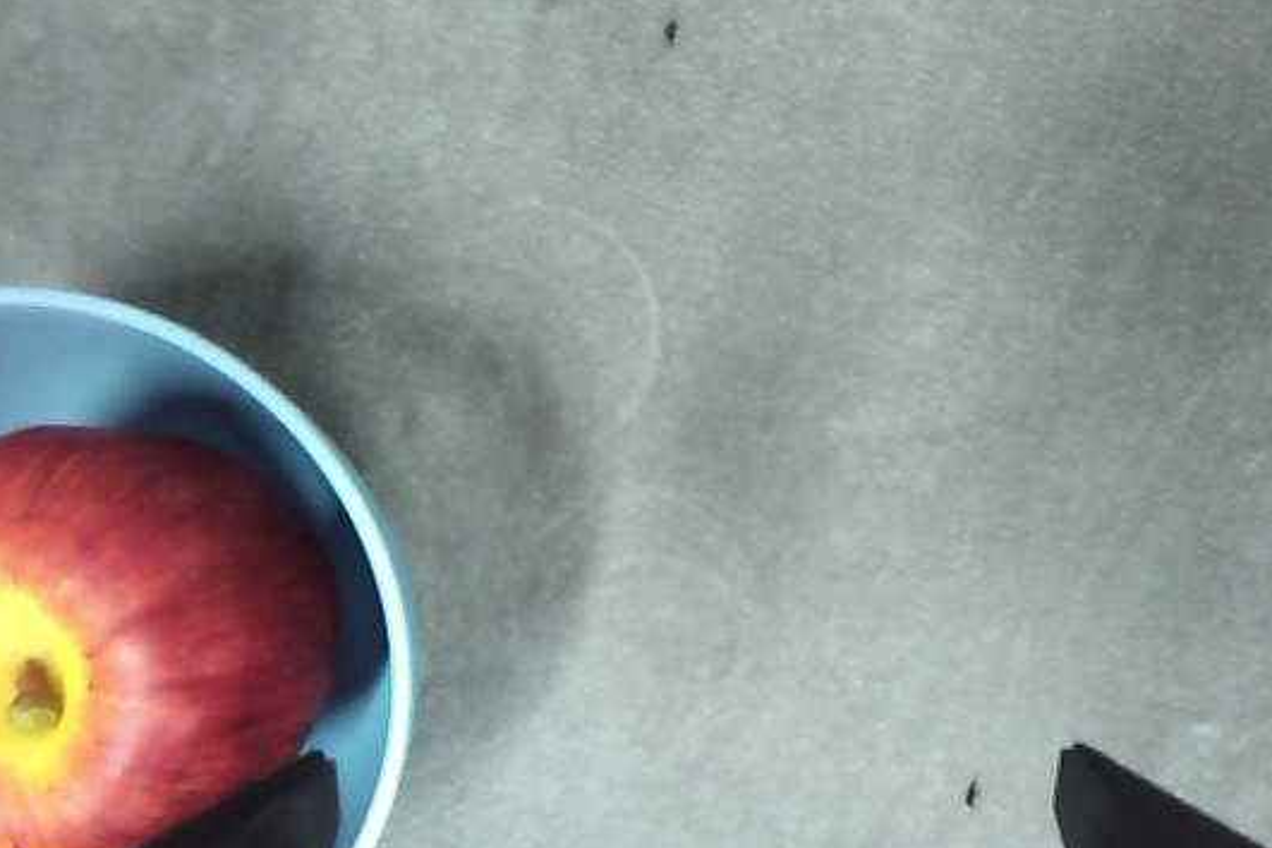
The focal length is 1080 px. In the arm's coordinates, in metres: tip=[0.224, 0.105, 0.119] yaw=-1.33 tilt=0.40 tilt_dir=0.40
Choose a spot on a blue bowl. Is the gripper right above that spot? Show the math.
Blue bowl: pixel (5, 358)
Going straight down, the gripper lands at: (731, 678)
Gap right in the picture ≈ -0.121 m
Gap up in the picture ≈ 0.056 m
Picture right, in the arm's axes = (cos(yaw), sin(yaw)) = (cos(-1.33), sin(-1.33)) = (0.238, -0.971)
Picture up, in the arm's axes = (-sin(yaw), cos(yaw)) = (0.971, 0.238)
Move = gap right × picture right + gap up × picture up = -0.121 × (0.238, -0.971) + 0.056 × (0.971, 0.238) = (0.026, 0.131) m
New position = tip + move = (0.224, 0.105) + (0.026, 0.131) = (0.250, 0.236) m
Distance to move = √(0.026² + 0.131²) = 0.134 m
Lined up (within 0.02 m)? 0.134 ≥ 0.02, so no
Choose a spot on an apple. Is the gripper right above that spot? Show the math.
Apple: pixel (130, 604)
Going straight down, the gripper lands at: (731, 678)
Gap right in the picture ≈ -0.084 m
Gap up in the picture ≈ 0.017 m
Picture right, in the arm's axes = (cos(yaw), sin(yaw)) = (cos(-1.33), sin(-1.33)) = (0.238, -0.971)
Picture up, in the arm's axes = (-sin(yaw), cos(yaw)) = (0.971, 0.238)
Move = gap right × picture right + gap up × picture up = -0.084 × (0.238, -0.971) + 0.017 × (0.971, 0.238) = (-0.003, 0.086) m
New position = tip + move = (0.224, 0.105) + (-0.003, 0.086) = (0.221, 0.191) m
Distance to move = √((-0.003)² + 0.086²) = 0.086 m
Lined up (within 0.02 m)? 0.086 ≥ 0.02, so no
